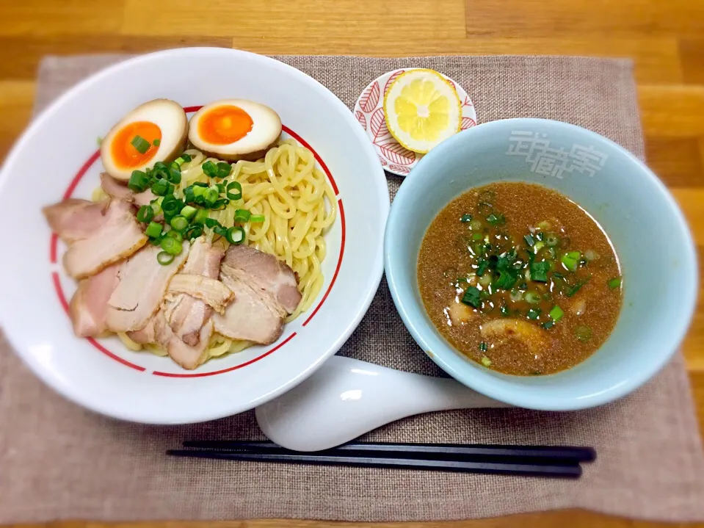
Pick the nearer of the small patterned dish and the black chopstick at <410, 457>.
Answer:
The black chopstick.
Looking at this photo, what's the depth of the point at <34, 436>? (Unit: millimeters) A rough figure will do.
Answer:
Around 291 mm.
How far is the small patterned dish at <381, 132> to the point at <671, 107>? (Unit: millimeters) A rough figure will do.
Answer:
Around 212 mm.
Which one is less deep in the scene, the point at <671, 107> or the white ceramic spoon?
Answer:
The white ceramic spoon.
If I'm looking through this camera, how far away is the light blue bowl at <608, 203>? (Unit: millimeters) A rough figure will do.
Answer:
Around 273 mm.
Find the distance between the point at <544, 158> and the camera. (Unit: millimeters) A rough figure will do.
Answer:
Around 274 mm.
